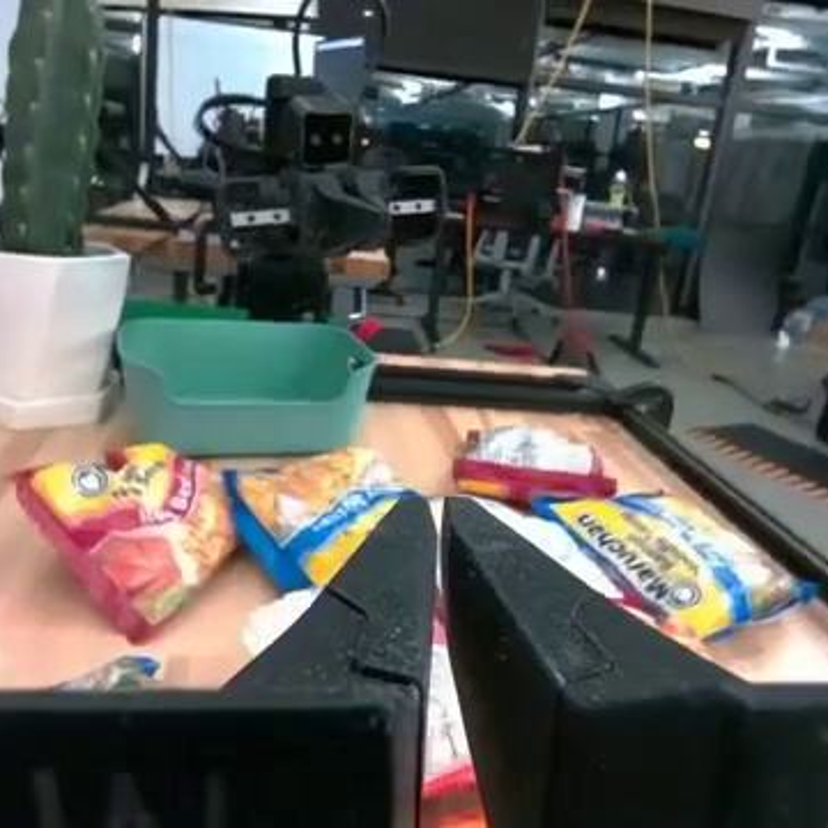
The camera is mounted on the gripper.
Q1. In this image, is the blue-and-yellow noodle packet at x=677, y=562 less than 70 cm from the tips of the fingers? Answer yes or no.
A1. Yes

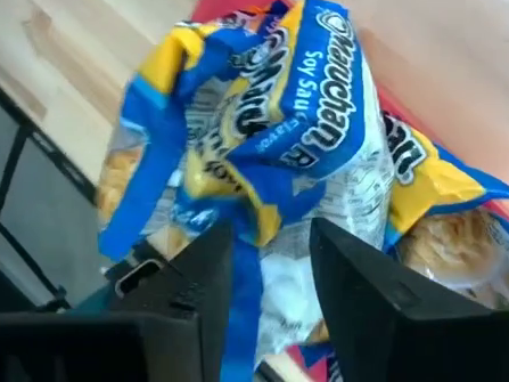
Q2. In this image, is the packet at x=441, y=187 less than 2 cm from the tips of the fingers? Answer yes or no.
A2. No

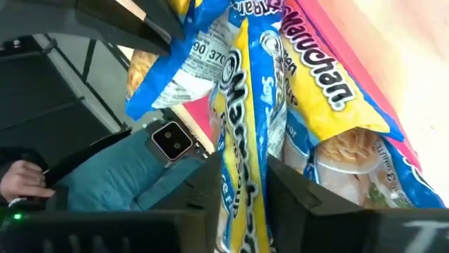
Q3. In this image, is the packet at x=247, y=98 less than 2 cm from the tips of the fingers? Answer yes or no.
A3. No

